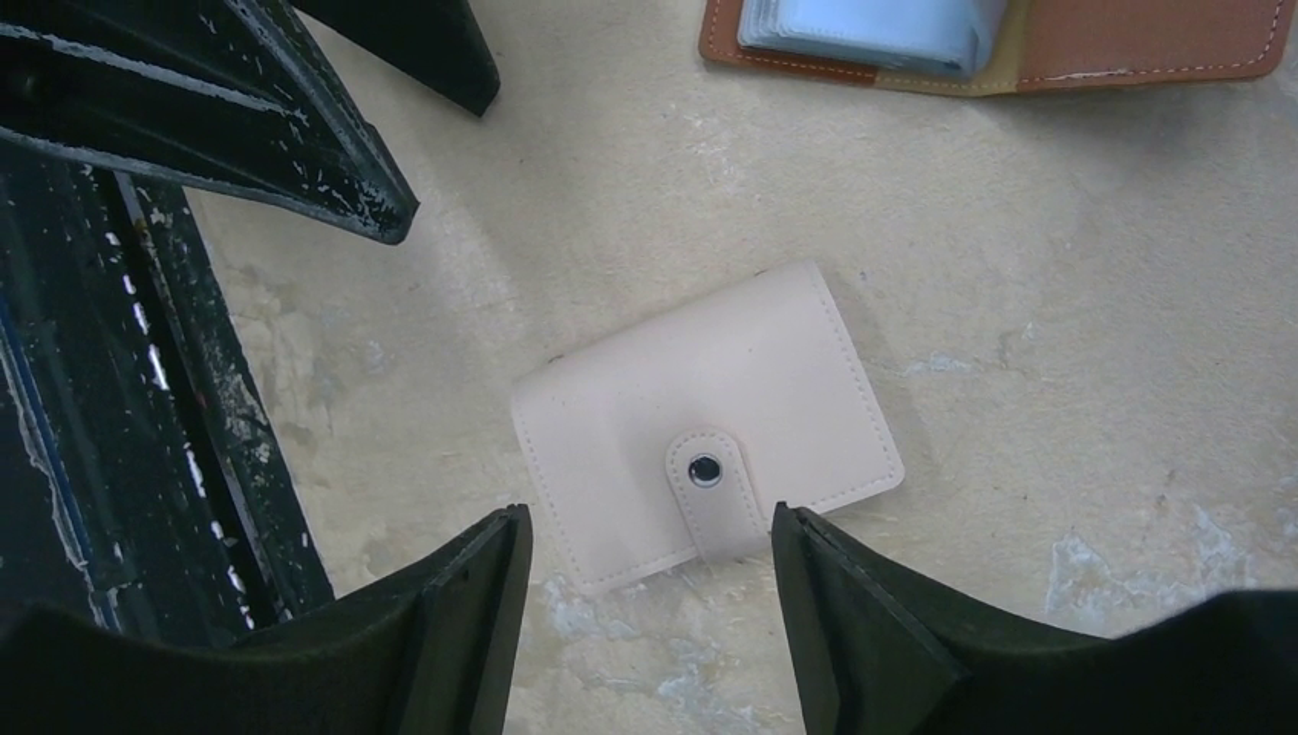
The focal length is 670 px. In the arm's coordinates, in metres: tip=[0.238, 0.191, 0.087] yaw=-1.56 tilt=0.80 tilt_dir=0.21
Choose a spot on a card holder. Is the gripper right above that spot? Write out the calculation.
Card holder: at (704, 420)
Going straight down, the gripper lands at: (683, 505)
Gap right in the image ≈ 0.005 m
Gap up in the image ≈ 0.025 m
Image right, in the arm's axes = (cos(yaw), sin(yaw)) = (cos(-1.56), sin(-1.56)) = (0.011, -1.000)
Image up, in the arm's axes = (-sin(yaw), cos(yaw)) = (1.000, 0.011)
Move = gap right × image right + gap up × image up = 0.005 × (0.011, -1.000) + 0.025 × (1.000, 0.011) = (0.025, -0.005) m
Target = tip + move = (0.238, 0.191) + (0.025, -0.005) = (0.263, 0.186) m
Length of the move = √(0.025² + (-0.005)²) = 0.025 m
Lined up (within 0.02 m)? 0.025 ≥ 0.02, so no
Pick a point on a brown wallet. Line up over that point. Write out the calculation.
Brown wallet: at (1101, 42)
Going straight down, the gripper lands at: (683, 505)
Gap right in the image ≈ 0.115 m
Gap up in the image ≈ 0.128 m
Image right, in the arm's axes = (cos(yaw), sin(yaw)) = (cos(-1.56), sin(-1.56)) = (0.011, -1.000)
Image up, in the arm's axes = (-sin(yaw), cos(yaw)) = (1.000, 0.011)
Move = gap right × image right + gap up × image up = 0.115 × (0.011, -1.000) + 0.128 × (1.000, 0.011) = (0.129, -0.114) m
Target = tip + move = (0.238, 0.191) + (0.129, -0.114) = (0.367, 0.077) m
Length of the move = √(0.129² + (-0.114)²) = 0.172 m
Lined up already (within 0.02 m)? 0.172 ≥ 0.02, so no
